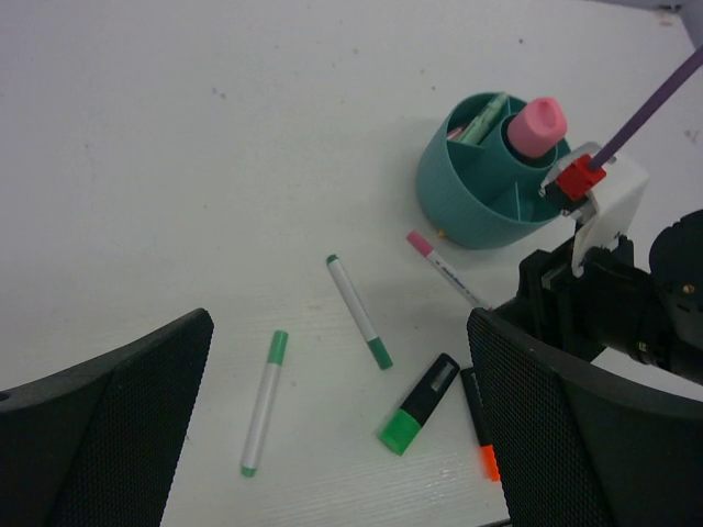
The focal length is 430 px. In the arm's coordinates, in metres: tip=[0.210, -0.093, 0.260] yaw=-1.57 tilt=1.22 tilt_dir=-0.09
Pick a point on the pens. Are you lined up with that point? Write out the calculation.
Pens: pixel (265, 401)
Spot straight below the gripper: (275, 395)
Offset right in the image ≈ -0.008 m
Offset up in the image ≈ -0.006 m
Image right, in the arm's axes = (cos(yaw), sin(yaw)) = (cos(-1.57), sin(-1.57)) = (0.001, -1.000)
Image up, in the arm's axes = (-sin(yaw), cos(yaw)) = (1.000, 0.001)
Move = offset right × image right + offset up × image up = -0.008 × (0.001, -1.000) + (-0.006) × (1.000, 0.001) = (-0.006, 0.008) m
New position = tip + move = (0.210, -0.093) + (-0.006, 0.008) = (0.204, -0.085) m
Length of the move = √((-0.006)² + 0.008²) = 0.010 m
Lined up (within 0.02 m)? 0.010 < 0.02, so yes
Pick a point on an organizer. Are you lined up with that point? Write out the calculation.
Organizer: pixel (471, 203)
Spot straight below the gripper: (275, 395)
Offset right in the image ≈ 0.159 m
Offset up in the image ≈ 0.166 m
Image right, in the arm's axes = (cos(yaw), sin(yaw)) = (cos(-1.57), sin(-1.57)) = (0.001, -1.000)
Image up, in the arm's axes = (-sin(yaw), cos(yaw)) = (1.000, 0.001)
Move = offset right × image right + offset up × image up = 0.159 × (0.001, -1.000) + 0.166 × (1.000, 0.001) = (0.166, -0.159) m
New position = tip + move = (0.210, -0.093) + (0.166, -0.159) = (0.376, -0.252) m
Length of the move = √(0.166² + (-0.159)²) = 0.230 m
Lined up (within 0.02 m)? 0.230 ≥ 0.02, so no
